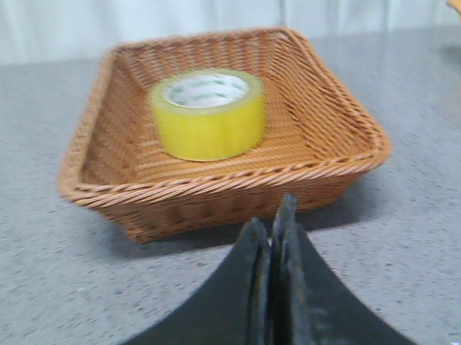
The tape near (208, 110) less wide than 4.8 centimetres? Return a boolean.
False
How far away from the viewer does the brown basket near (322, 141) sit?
Roughly 41.3 centimetres
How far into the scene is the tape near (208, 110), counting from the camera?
Roughly 38.9 centimetres
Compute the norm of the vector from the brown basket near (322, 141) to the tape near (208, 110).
Roughly 11.1 centimetres
